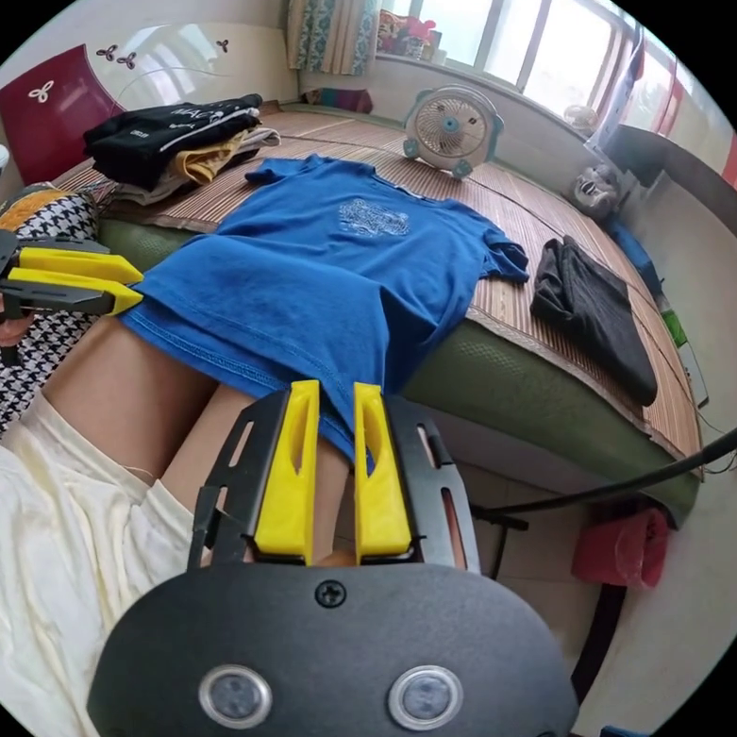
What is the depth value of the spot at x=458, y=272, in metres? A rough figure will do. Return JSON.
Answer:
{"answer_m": 0.43}
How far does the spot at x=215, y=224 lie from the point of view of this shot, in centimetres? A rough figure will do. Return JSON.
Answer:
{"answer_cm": 42}
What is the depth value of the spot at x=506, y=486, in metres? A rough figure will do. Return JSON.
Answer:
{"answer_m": 0.84}
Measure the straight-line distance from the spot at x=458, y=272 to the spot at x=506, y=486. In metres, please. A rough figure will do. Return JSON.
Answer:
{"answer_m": 0.80}
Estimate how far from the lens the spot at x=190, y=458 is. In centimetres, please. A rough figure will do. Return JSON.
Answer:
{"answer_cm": 19}
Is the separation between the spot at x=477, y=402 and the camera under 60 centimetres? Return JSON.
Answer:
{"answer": true}
